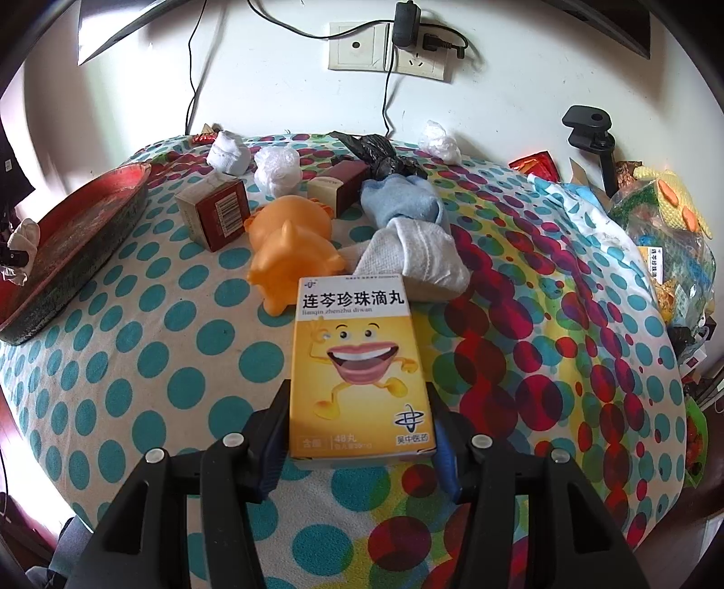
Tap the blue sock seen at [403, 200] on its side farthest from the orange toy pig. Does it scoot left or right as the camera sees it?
Left.
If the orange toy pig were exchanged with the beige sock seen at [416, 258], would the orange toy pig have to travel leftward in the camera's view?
No.
